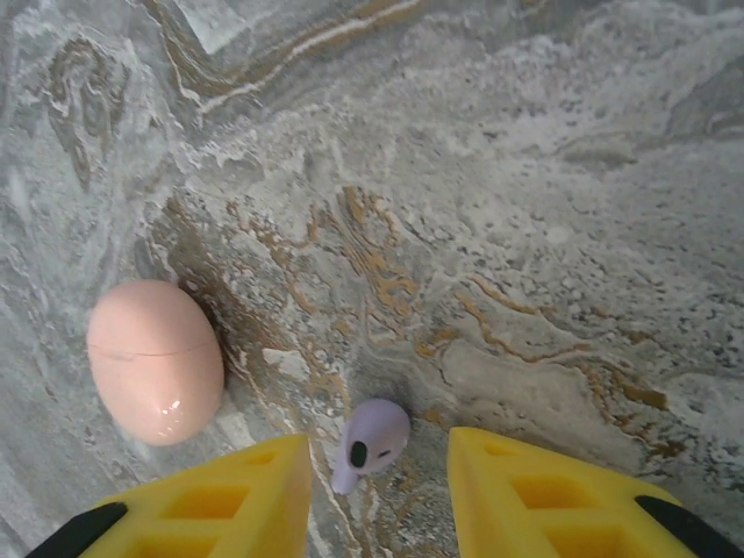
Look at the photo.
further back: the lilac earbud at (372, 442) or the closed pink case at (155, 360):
closed pink case
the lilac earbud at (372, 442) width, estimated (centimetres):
1.2
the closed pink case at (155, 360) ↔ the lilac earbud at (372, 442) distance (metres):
0.065
